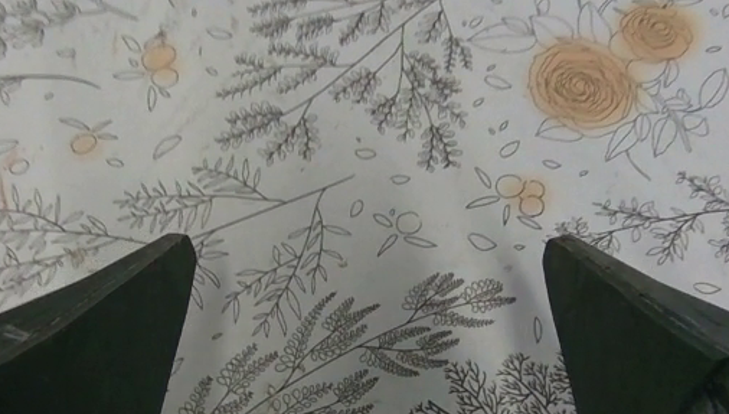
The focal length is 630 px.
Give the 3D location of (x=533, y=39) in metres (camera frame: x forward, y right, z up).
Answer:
(0.234, 0.065, 0.064)

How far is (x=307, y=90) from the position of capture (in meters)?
0.225

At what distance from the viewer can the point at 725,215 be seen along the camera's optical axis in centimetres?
20.5

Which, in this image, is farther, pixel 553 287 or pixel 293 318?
pixel 293 318

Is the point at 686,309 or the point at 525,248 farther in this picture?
the point at 525,248

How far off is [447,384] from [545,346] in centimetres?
3.2

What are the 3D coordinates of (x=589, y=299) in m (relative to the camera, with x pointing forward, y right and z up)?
(0.122, 0.044, -0.018)

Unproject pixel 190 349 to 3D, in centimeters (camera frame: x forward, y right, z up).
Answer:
(18.8, -5.2, -4.2)

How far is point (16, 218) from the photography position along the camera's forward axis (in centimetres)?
20.5

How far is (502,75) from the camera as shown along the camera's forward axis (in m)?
0.228

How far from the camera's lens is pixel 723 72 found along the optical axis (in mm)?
229

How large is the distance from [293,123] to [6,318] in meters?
0.135

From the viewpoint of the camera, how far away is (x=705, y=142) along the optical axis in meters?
0.216

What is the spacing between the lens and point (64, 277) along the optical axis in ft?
0.647

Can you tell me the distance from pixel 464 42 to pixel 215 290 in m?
0.128

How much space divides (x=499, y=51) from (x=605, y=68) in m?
0.040

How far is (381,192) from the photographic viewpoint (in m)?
0.209

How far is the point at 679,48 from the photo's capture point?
0.233 metres

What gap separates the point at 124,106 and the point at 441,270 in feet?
0.415

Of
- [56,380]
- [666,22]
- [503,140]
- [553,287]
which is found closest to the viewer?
[56,380]

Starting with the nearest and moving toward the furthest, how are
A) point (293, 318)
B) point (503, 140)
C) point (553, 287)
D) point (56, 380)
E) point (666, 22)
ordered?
point (56, 380) → point (553, 287) → point (293, 318) → point (503, 140) → point (666, 22)

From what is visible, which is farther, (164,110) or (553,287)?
(164,110)

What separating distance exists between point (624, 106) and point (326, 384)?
0.142 metres
